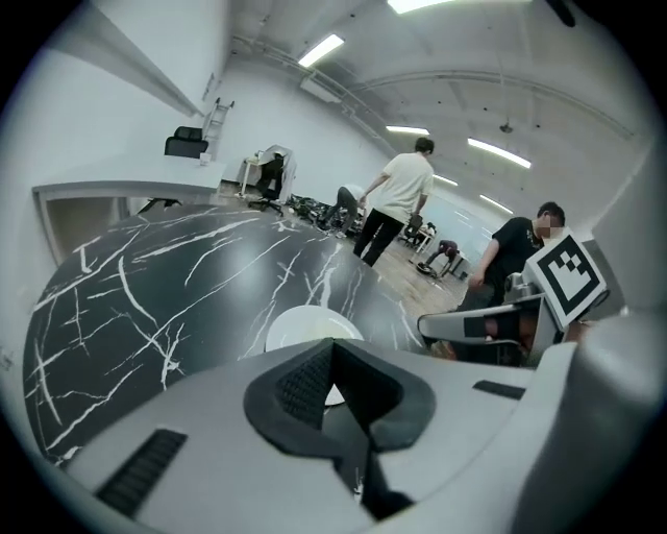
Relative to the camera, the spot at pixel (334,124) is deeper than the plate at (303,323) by 11 feet.
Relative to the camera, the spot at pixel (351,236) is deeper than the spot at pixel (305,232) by 10 feet.
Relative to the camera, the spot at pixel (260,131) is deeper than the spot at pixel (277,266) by 8 feet.
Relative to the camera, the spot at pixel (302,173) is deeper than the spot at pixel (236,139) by 4 feet.
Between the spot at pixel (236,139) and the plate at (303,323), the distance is 14 feet.
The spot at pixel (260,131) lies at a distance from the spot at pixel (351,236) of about 11 feet.
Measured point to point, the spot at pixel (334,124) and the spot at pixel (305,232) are 15 feet apart.
